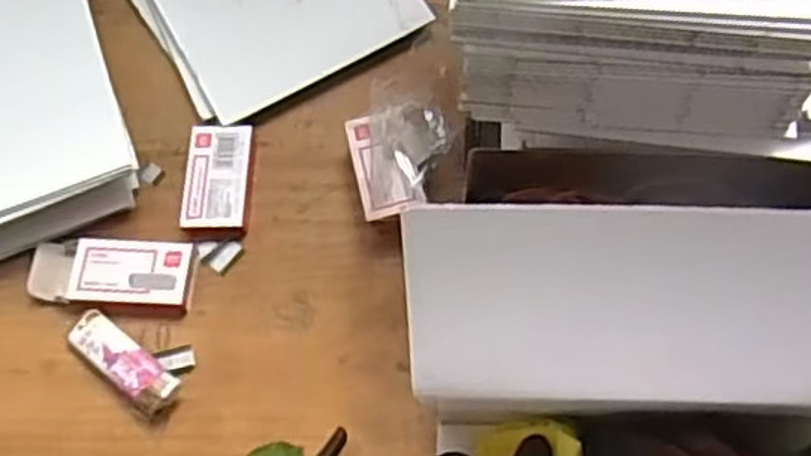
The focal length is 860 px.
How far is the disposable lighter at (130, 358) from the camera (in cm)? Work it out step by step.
Opposite edges: (76, 320), (170, 405)
Real span ~ 7.3 cm
Span in the image = sqrt((170 - 76)**2 + (405 - 320)**2) = 127 px
Depth = focal length * real span / span in the image = 860 * 7.3 / 127 = 49.4 cm
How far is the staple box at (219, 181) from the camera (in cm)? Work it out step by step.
Opposite edges: (221, 125), (209, 234)
Real span ~ 6.9 cm
Span in the image = sqrt((221 - 209)**2 + (234 - 125)**2) = 110 px
Depth = focal length * real span / span in the image = 860 * 6.9 / 110 = 53.9 cm
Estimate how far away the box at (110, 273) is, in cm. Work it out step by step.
Opposite edges: (29, 269), (192, 276)
Real span ~ 9.8 cm
Span in the image = sqrt((192 - 29)**2 + (276 - 269)**2) = 163 px
Depth = focal length * real span / span in the image = 860 * 9.8 / 163 = 51.7 cm
